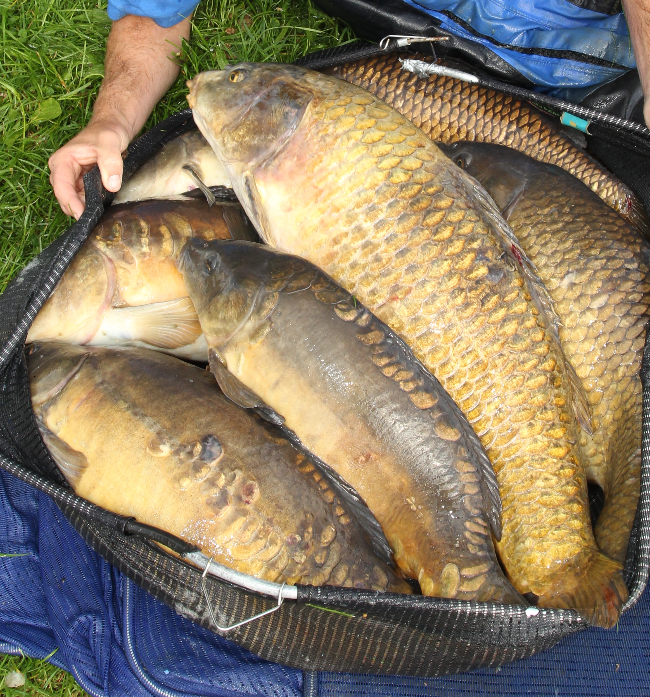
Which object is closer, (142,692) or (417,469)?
(417,469)

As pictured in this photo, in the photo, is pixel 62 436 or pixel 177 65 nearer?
pixel 62 436

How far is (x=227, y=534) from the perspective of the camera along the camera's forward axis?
168cm

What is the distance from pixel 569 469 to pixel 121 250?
1196 millimetres

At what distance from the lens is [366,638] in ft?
5.52

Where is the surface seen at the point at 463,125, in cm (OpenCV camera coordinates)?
(40, -65, 228)

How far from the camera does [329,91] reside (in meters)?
1.99

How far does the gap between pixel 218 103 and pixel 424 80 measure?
0.62 meters

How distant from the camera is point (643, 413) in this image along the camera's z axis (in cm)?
173

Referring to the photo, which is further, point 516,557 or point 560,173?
point 560,173

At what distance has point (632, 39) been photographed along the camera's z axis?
2.11m

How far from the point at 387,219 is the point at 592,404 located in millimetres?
676

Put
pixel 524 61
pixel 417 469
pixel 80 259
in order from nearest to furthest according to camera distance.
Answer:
pixel 417 469 < pixel 80 259 < pixel 524 61

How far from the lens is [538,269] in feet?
6.51

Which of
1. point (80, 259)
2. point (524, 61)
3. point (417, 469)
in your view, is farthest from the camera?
point (524, 61)

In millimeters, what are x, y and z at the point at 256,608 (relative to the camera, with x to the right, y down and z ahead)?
(-140, 539, 1654)

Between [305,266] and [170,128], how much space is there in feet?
2.57

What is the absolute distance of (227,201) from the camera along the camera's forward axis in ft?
7.10

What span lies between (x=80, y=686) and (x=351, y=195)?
144cm

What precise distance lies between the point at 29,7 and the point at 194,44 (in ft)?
2.10

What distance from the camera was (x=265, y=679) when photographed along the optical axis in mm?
1971

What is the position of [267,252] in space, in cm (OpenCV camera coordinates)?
(-13, -22, 184)

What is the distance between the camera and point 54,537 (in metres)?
2.14
